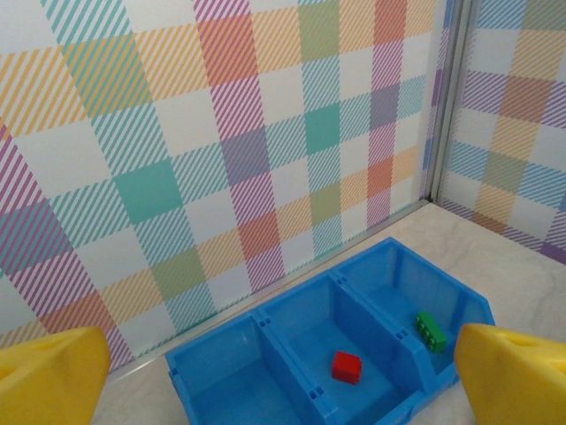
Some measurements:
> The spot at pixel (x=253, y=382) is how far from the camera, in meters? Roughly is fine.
I'd estimate 0.58 meters.
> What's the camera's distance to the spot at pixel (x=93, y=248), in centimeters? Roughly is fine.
Roughly 53 centimeters.
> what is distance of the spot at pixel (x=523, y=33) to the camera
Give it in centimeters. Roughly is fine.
69 centimeters.
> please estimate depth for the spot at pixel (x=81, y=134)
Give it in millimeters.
Roughly 455 millimeters.
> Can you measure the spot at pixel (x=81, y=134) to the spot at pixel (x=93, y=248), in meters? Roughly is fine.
Straight line: 0.18 meters.
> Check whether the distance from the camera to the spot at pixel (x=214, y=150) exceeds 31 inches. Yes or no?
no
